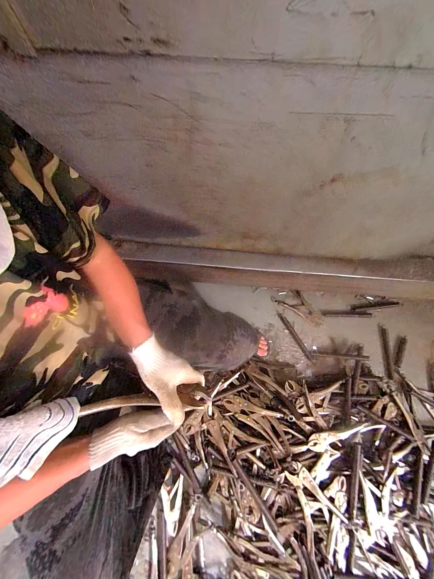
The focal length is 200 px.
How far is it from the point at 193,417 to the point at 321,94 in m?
0.836

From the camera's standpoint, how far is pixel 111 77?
0.246m

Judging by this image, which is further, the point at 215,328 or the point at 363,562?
the point at 363,562

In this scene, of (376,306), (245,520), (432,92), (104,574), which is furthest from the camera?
(376,306)

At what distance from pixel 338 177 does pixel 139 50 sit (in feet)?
1.104

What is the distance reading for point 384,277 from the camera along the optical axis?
2.029 ft

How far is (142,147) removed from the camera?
1.099 ft

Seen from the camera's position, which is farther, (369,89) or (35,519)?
(35,519)

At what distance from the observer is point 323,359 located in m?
0.797

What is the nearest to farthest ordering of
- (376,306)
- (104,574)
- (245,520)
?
(104,574) < (245,520) < (376,306)

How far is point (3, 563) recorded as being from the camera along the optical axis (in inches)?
24.28

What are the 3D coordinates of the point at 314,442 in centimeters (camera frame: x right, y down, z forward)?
(31.2, 49.1, 63.0)

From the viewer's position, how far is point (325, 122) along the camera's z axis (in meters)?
0.275

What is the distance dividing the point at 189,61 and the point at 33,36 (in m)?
0.167

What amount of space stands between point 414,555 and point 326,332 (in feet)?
2.255

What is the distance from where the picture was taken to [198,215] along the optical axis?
49.3cm

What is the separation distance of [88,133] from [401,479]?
4.194 feet

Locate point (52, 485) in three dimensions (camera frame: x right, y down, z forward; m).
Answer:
(-0.242, 0.289, 0.290)

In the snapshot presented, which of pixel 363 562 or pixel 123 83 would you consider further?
pixel 363 562

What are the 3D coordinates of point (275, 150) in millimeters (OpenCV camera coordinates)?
(95, -225, 319)

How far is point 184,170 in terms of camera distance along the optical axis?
36.9cm

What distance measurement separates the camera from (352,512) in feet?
1.900

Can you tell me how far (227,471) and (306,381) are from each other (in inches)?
16.17
